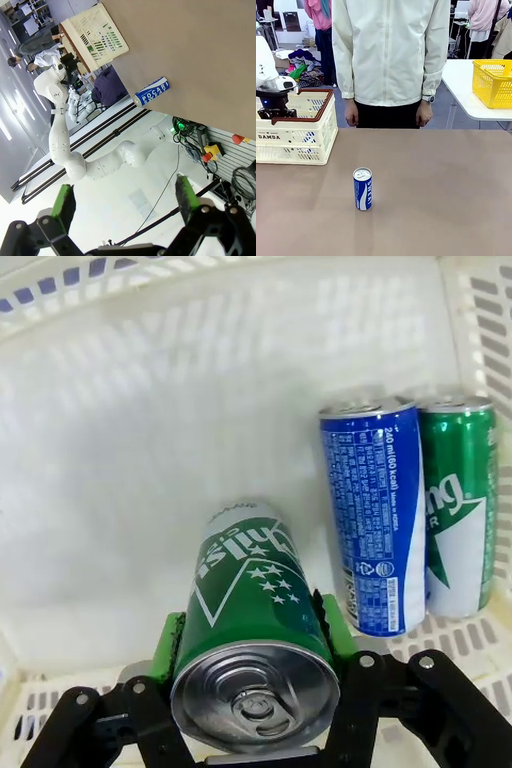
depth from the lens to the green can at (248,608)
Maybe 11.5 cm.
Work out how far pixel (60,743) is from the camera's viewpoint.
7.3 cm from the camera.
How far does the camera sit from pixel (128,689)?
Approximately 9.6 cm.
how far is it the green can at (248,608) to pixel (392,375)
They're about 16.7 cm apart.
